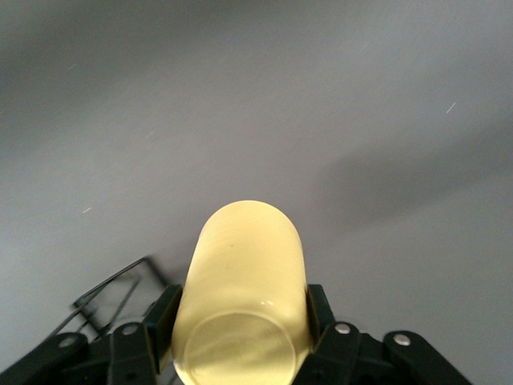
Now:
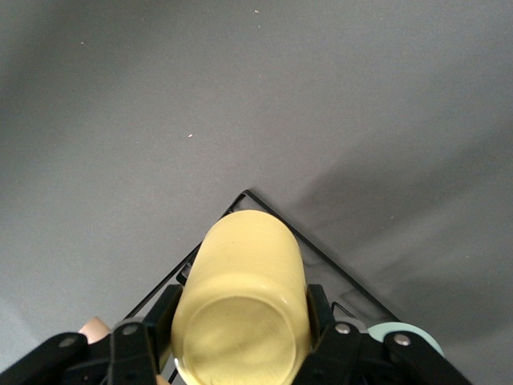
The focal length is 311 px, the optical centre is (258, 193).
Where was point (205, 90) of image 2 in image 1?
[106, 177]
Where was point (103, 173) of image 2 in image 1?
[11, 219]
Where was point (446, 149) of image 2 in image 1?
hidden
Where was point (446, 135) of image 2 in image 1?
hidden
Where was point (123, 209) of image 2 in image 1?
[25, 251]
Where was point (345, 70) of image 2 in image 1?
[214, 191]
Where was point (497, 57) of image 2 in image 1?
[315, 208]
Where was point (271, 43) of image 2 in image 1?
[161, 157]
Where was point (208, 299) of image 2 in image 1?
moved
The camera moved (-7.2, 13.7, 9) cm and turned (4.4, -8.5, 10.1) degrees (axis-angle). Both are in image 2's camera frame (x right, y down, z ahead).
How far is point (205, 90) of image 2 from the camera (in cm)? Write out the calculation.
Match in image 1: (106, 177)
Lens distortion: small
With the camera's turn undone = (106, 177) rotated by (-4.4, 8.5, -10.1) degrees = (161, 223)
Parallax in y = 223 − 90 = 133 px
Pixels from centre = 223 − 193 = 30 px
Depth = (focal length × move down − pixels from centre × move ahead) / parallax = (311 × 13.7 − 30 × 9) / 133 = (4260.7 − 270) / 133 = 3990.7 / 133 = 30.0 cm
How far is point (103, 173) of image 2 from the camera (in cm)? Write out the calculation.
Match in image 1: (11, 219)
Lens distortion: small
With the camera's turn undone = (11, 219) rotated by (-4.4, 8.5, -10.1) degrees = (85, 275)
Parallax in y = 275 − 173 = 102 px
Pixels from centre = 275 − 193 = 82 px
Depth = (focal length × move down − pixels from centre × move ahead) / parallax = (311 × 13.7 − 82 × 9) / 102 = (4260.7 − 738) / 102 = 3522.7 / 102 = 34.5 cm
